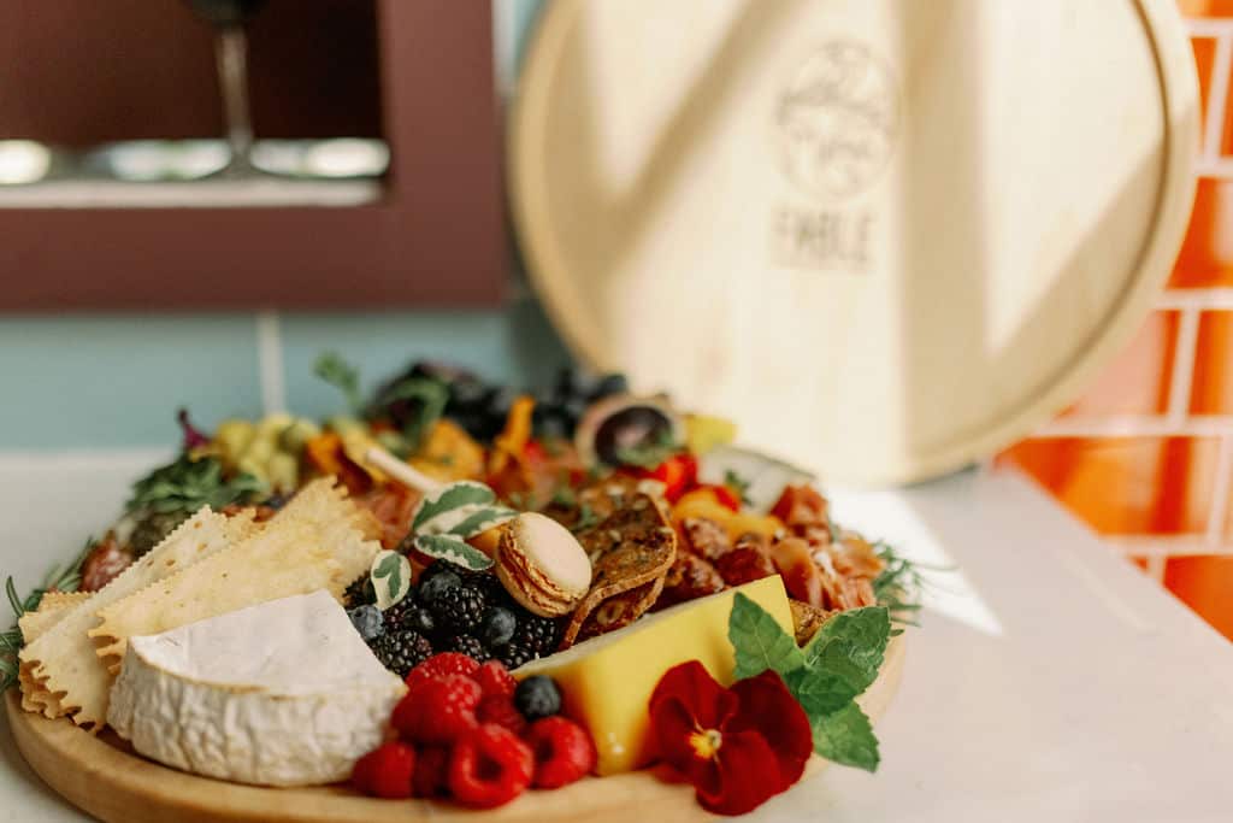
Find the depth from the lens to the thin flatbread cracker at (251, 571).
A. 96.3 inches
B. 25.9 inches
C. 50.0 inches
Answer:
B. 25.9 inches
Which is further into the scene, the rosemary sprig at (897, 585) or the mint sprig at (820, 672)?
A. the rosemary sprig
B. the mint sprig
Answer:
A. the rosemary sprig
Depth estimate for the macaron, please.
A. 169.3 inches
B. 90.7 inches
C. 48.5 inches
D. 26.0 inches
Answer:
D. 26.0 inches
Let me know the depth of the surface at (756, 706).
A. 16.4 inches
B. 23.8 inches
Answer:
B. 23.8 inches
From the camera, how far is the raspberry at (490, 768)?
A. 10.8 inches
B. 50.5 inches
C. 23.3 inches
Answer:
C. 23.3 inches
